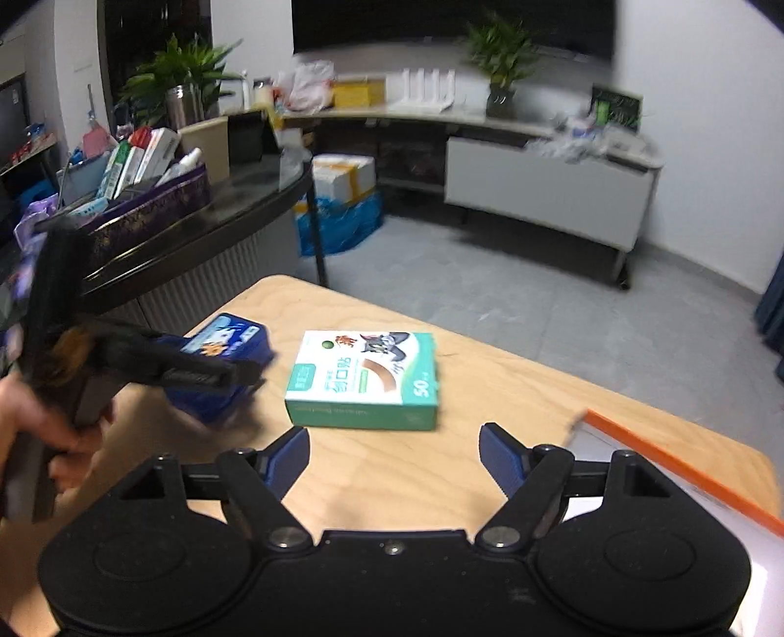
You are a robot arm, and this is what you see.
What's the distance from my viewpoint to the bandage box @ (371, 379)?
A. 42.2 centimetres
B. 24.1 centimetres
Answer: B
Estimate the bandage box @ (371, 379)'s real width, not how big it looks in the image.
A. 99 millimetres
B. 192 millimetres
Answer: A
